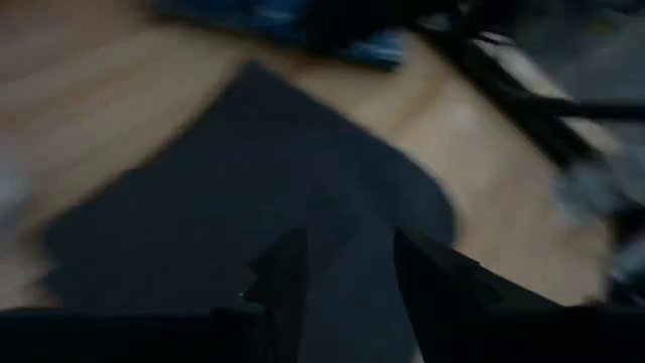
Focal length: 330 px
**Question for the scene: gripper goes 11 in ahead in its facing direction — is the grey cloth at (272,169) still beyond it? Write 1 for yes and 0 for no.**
0

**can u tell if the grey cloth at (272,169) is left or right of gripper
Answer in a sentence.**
Relative to my fingers, the grey cloth at (272,169) is on my left.

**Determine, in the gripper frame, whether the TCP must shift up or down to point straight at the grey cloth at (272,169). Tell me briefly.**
The gripper should go down.

